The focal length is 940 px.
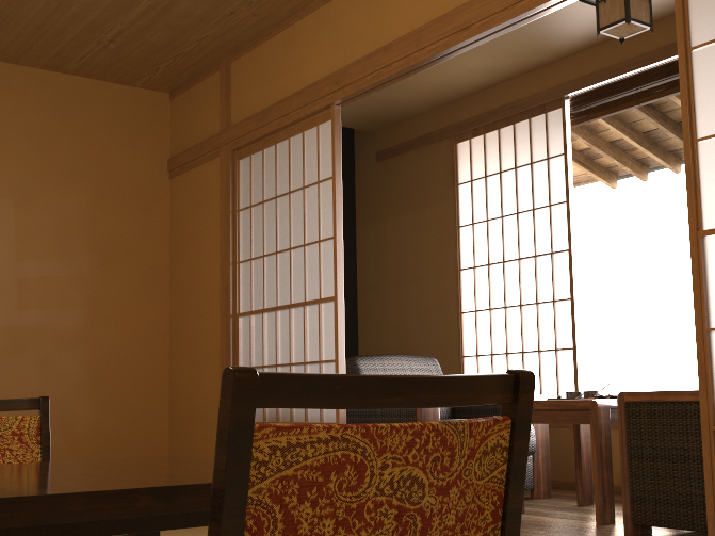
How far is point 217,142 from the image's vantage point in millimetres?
5467

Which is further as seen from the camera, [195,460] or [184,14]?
[184,14]

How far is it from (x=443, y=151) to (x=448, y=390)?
5.36 meters

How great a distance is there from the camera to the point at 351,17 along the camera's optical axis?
449 centimetres

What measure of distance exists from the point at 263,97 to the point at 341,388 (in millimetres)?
4164

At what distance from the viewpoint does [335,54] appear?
15.0ft

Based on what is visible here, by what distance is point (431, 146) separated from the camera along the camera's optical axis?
21.6ft

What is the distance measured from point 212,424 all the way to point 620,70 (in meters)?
3.02

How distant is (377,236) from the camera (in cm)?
700

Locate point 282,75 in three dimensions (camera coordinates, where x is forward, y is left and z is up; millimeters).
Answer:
(4958, 390, 1008)

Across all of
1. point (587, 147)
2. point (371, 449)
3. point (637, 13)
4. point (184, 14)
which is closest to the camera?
point (371, 449)

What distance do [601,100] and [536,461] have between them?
211 cm

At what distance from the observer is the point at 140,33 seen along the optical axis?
5104mm

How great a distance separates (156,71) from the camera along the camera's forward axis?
569 centimetres

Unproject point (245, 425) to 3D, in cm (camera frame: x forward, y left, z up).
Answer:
(105, 12, -18)

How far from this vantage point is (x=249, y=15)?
4.90m

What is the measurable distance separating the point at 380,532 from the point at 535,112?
494 cm

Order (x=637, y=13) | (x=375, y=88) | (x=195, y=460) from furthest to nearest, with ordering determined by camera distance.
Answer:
(x=375, y=88)
(x=637, y=13)
(x=195, y=460)

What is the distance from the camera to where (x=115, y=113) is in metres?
5.85

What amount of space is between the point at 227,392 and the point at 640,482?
2.71 meters

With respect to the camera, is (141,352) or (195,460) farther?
(141,352)

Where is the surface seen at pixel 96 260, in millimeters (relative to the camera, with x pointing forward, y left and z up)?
(5650, 1567, 44)

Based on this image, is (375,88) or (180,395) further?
(180,395)
